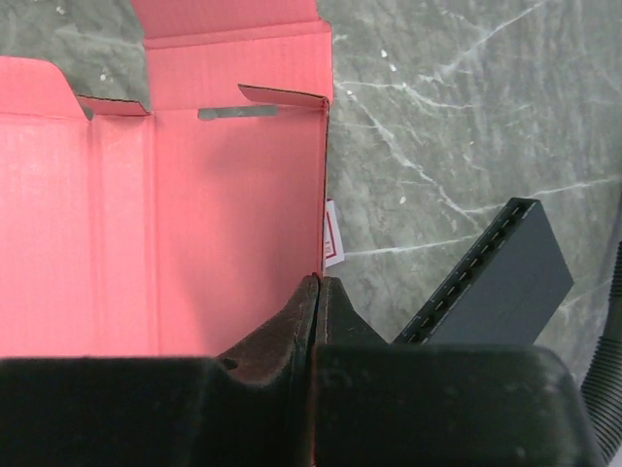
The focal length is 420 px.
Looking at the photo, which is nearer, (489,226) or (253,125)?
(253,125)

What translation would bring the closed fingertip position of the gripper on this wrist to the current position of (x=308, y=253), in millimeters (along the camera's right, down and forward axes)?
(-5, -10, 12)

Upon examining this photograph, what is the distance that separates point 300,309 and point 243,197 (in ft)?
0.240

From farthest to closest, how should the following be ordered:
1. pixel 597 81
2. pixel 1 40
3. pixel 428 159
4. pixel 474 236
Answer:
pixel 597 81
pixel 474 236
pixel 428 159
pixel 1 40

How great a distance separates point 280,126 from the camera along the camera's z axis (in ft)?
0.532

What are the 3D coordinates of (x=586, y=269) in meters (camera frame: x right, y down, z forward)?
(0.278, 0.037, 0.406)

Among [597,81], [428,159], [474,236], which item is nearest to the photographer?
[428,159]

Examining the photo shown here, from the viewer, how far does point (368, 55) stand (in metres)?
0.253

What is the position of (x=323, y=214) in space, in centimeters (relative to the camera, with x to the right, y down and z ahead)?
(0.5, -0.7, 15.7)

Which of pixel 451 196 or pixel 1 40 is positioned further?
pixel 451 196

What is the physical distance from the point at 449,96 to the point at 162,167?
0.672 ft

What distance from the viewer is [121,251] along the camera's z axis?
179mm

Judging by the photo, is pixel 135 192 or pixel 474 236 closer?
pixel 135 192

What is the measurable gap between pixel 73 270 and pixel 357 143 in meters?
0.165

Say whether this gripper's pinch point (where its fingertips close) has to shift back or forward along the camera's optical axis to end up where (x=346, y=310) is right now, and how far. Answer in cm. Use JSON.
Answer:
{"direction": "back", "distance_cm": 4.4}

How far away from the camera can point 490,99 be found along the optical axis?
12.08 inches

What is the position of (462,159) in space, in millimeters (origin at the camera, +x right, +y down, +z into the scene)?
(111, -55, 303)

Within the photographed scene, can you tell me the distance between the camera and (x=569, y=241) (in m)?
0.384

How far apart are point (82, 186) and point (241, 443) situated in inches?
6.28

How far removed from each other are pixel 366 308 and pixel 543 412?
256 millimetres

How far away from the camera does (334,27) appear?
0.240 meters

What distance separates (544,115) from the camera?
1.113 ft

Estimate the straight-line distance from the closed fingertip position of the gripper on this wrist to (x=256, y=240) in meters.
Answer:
0.035

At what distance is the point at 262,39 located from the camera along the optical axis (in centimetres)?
15.7

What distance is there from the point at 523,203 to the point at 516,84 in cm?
9.4

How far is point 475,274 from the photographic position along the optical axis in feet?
0.973

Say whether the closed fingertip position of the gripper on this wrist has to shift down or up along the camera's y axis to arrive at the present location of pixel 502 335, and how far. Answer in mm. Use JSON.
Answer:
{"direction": "down", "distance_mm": 61}
